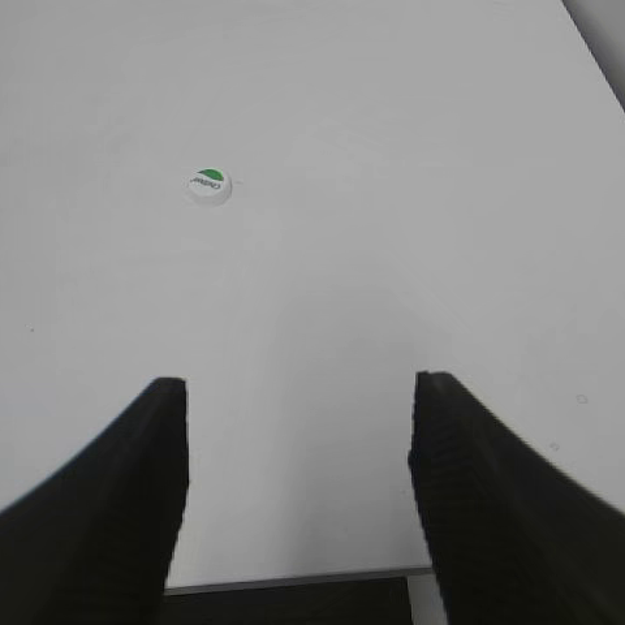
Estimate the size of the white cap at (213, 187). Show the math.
Actual span ≈ 3.3 cm
Edges: (186, 187), (231, 187)
Apparent span = 231 - 186 = 45 px
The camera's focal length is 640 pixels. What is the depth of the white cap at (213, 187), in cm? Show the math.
Depth = focal length * actual span / apparent span = 640 * 3.3 / 45 = 46.9 cm
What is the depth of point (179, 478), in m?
0.111
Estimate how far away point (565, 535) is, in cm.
7.0
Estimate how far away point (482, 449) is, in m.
0.090
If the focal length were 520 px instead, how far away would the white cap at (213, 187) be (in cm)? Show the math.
Depth = focal length * actual span / apparent span = 520 * 3.3 / 45 = 38.1 cm
